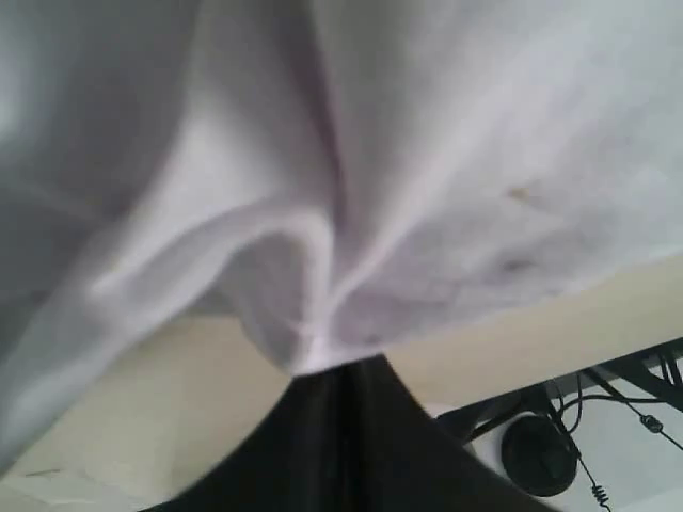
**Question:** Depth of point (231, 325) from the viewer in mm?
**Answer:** 143

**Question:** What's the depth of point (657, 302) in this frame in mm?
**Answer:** 210

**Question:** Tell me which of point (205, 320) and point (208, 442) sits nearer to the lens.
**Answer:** point (205, 320)

